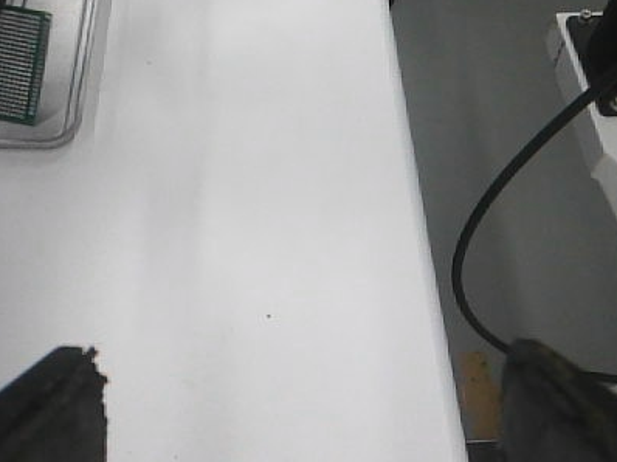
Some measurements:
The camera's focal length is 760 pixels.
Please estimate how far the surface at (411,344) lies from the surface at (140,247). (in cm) About 14.0 cm.
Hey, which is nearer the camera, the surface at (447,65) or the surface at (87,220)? The surface at (87,220).
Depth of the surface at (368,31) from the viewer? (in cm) About 46.9 cm.
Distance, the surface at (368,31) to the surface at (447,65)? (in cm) About 109.9 cm.
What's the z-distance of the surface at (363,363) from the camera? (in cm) About 35.1 cm.
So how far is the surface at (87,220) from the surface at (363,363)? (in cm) About 15.5 cm.
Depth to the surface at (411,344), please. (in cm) About 35.8 cm.
